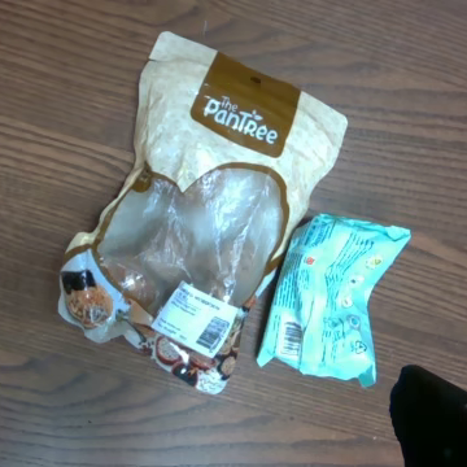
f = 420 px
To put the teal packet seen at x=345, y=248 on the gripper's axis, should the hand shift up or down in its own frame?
down
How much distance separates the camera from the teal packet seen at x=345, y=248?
approximately 286 millimetres
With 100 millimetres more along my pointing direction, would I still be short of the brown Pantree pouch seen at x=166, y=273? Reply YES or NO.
YES
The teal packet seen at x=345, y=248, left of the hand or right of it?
right
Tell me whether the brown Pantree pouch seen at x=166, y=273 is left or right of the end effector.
left
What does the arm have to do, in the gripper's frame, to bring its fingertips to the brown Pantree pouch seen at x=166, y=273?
left 14 millimetres, down 72 millimetres and forward 166 millimetres
